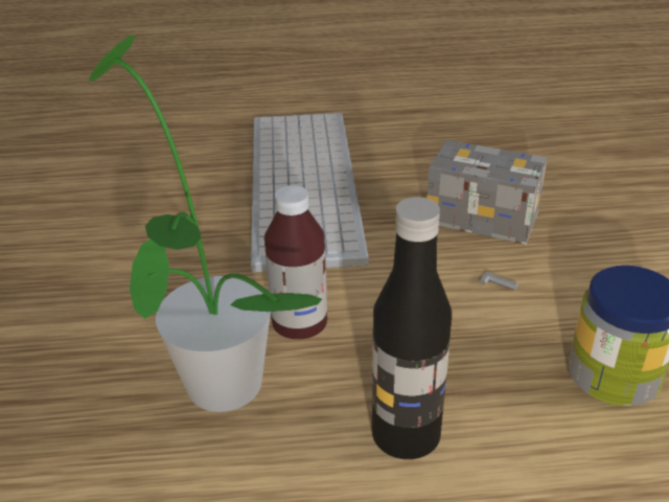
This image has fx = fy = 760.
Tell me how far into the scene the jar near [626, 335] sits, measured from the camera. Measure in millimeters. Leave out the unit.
629
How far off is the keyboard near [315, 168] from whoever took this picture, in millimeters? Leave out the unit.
991
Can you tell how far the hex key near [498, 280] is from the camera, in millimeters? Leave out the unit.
816
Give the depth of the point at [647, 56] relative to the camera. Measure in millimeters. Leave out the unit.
1307
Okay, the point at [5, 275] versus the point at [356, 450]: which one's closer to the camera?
point at [356, 450]
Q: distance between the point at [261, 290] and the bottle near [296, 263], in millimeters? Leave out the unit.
153
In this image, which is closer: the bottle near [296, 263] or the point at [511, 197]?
bottle near [296, 263]
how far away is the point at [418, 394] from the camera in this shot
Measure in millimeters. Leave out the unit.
590
